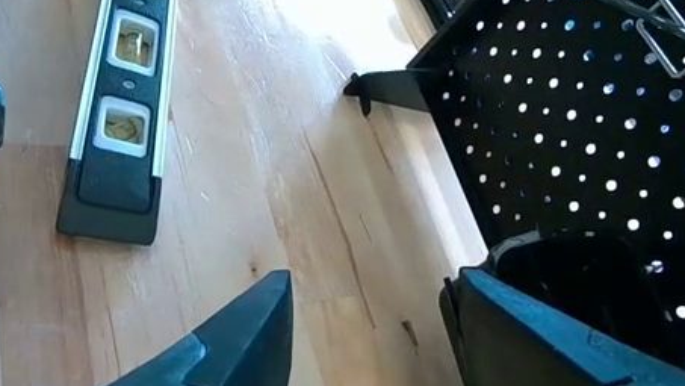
the depth at the surface at (162, 170) in centimeters? Answer in a sentence.
Answer:
In this image, the depth of the surface at (162, 170) is roughly 22.8 cm.
the depth at the surface at (64, 199) in centimeters? Answer in a sentence.
Answer:
In this image, the depth of the surface at (64, 199) is roughly 19.9 cm.
the depth at the surface at (111, 3) in centimeters? Answer in a sentence.
Answer:
In this image, the depth of the surface at (111, 3) is roughly 26.4 cm.
the depth at the surface at (70, 17) in centimeters? Answer in a sentence.
Answer:
In this image, the depth of the surface at (70, 17) is roughly 26.1 cm.
the depth at the surface at (351, 288) in centimeters? Answer in a sentence.
Answer:
In this image, the depth of the surface at (351, 288) is roughly 28.1 cm.
the depth at the surface at (498, 320) in centimeters? Answer in a sentence.
Answer:
In this image, the depth of the surface at (498, 320) is roughly 8.2 cm.
What distance separates the surface at (602, 165) from the camera in centimeters? Answer in a sentence.
Answer:
The scene depth at the surface at (602, 165) is 29.1 cm.
Roughly how far is the surface at (351, 288) from the surface at (602, 165) in the actual scene in centimeters? Answer in a sentence.
Answer:
The surface at (351, 288) and the surface at (602, 165) are 16.4 cm apart.
